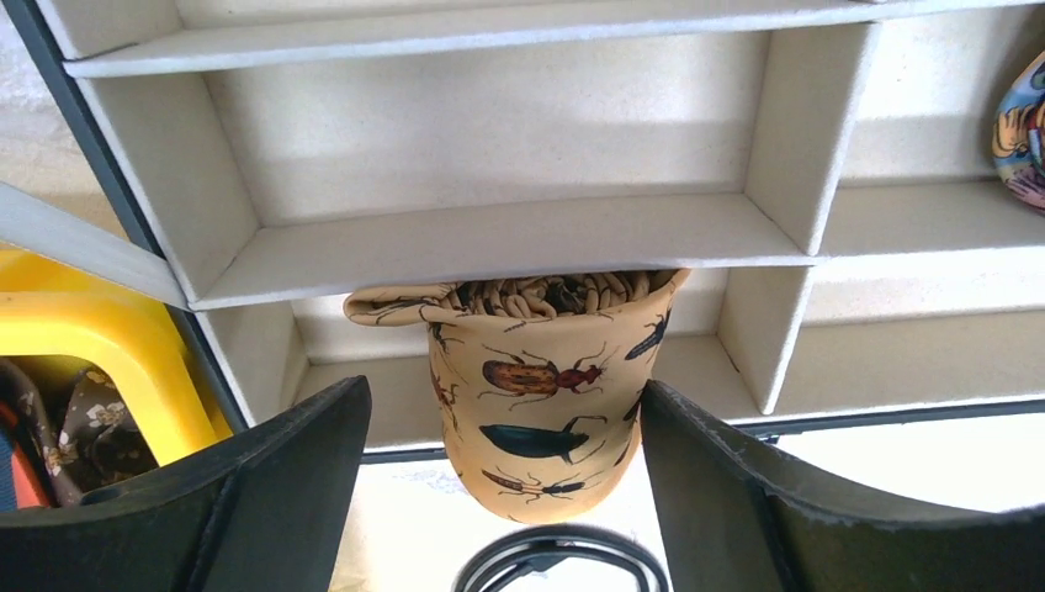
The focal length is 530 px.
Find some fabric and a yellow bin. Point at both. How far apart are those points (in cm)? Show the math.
Fabric: pixel (542, 342), depth ≈ 11.6 cm
Yellow bin: pixel (78, 321), depth ≈ 12.3 cm
Offset in the image plane ≈ 10.9 cm
Depth offset = 12.3 − 11.6 = 0.7 cm
Distance = √(offset in the image plane² + depth offset²) = √(10.9² + 0.7²) = 10.9 cm
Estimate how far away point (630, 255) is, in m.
0.142
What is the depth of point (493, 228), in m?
0.160
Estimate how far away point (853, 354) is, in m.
0.195
